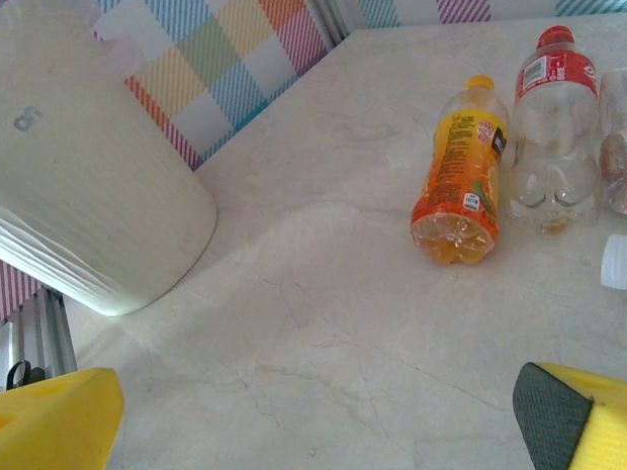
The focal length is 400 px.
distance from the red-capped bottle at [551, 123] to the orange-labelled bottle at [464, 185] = 8.9cm
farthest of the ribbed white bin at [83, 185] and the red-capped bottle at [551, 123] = The ribbed white bin
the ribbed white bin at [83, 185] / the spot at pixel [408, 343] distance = 33.4cm
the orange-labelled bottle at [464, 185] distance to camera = 29.1cm
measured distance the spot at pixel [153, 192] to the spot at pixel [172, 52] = 34.7cm
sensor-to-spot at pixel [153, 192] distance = 43.9cm
